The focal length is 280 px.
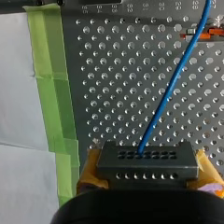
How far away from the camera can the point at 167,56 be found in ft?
1.17

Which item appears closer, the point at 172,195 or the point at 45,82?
the point at 172,195

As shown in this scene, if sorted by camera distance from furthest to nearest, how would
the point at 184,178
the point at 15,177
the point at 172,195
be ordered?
1. the point at 15,177
2. the point at 184,178
3. the point at 172,195

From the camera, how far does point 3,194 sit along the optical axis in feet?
1.78

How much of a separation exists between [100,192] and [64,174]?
39.7cm

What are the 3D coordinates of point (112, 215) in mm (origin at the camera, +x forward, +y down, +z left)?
(77, 28, 0)

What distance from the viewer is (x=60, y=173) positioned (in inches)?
18.49

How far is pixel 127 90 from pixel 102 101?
4.1cm

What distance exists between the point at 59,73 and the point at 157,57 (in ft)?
0.47

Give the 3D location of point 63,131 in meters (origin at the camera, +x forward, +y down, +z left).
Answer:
(0.441, 0.029, 0.073)

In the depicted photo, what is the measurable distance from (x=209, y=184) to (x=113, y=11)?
0.30 m

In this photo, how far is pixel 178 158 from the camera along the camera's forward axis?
114 mm

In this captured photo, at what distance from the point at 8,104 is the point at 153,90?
0.23 metres

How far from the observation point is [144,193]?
8.3 centimetres

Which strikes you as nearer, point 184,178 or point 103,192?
point 103,192

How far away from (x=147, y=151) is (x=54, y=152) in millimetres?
358

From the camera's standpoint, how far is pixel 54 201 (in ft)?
1.63

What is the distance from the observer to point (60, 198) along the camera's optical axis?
1.599ft

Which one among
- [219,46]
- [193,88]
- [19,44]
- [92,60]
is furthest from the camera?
[19,44]

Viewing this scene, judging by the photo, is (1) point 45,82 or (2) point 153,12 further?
(1) point 45,82

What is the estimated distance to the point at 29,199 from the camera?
0.52 meters

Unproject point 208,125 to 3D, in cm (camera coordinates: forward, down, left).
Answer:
(36.5, 1.8, -12.9)

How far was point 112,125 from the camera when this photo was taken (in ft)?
1.35
